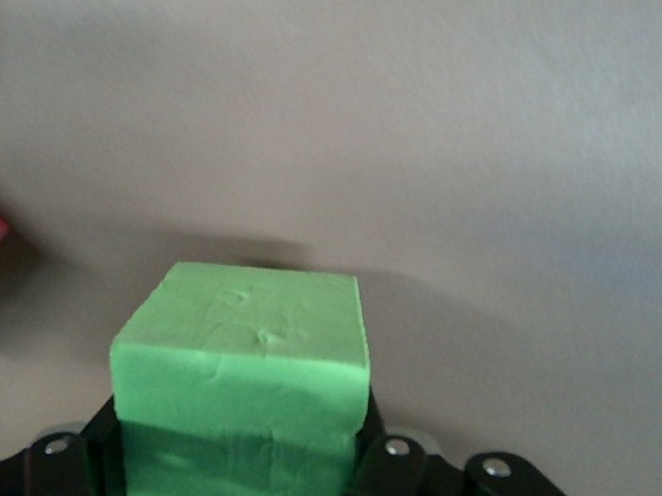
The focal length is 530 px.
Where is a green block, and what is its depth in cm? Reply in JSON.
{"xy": [241, 368], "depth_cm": 11.7}
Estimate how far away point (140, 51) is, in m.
0.193
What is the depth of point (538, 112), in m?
0.190
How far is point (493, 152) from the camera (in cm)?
19.5
